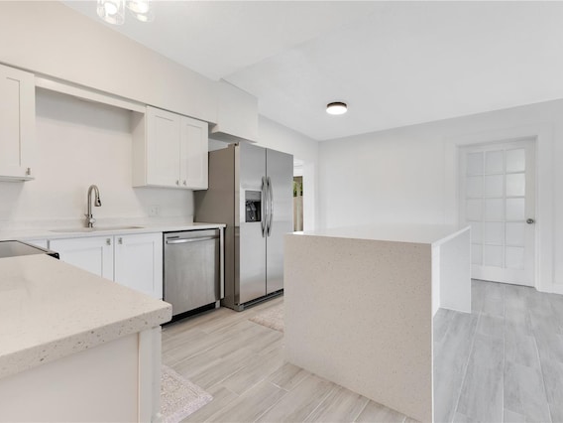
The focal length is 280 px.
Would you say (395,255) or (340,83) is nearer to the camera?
(395,255)

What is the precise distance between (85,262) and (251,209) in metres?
1.59

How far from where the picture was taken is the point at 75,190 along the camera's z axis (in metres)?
2.55

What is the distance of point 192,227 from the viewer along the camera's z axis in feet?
9.25

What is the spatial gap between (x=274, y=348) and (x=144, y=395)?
1837 mm

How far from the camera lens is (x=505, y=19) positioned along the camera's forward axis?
82.9 inches

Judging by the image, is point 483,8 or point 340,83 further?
point 340,83

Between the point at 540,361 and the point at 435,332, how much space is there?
716 millimetres

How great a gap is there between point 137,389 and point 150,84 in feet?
9.44

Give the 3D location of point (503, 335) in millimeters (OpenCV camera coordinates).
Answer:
(1894, 1053, 2287)

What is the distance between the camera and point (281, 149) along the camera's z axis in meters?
4.80

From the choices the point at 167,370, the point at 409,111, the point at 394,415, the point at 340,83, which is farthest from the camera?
the point at 409,111

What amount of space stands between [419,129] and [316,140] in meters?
1.96

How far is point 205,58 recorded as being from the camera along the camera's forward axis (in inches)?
110

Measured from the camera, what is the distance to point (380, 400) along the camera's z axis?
5.03ft

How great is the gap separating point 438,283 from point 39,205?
12.3ft

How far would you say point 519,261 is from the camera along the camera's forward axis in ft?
12.4

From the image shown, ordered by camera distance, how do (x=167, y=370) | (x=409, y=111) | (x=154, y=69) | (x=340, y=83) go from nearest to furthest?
1. (x=167, y=370)
2. (x=154, y=69)
3. (x=340, y=83)
4. (x=409, y=111)

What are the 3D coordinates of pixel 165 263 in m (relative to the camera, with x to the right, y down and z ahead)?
(-1.05, 0.48, 2.60)

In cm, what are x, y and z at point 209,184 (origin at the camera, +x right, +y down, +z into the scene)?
(-83, -32, 328)

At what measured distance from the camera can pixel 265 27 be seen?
7.55ft

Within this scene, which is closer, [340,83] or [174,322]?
[174,322]

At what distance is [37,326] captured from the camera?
445 mm
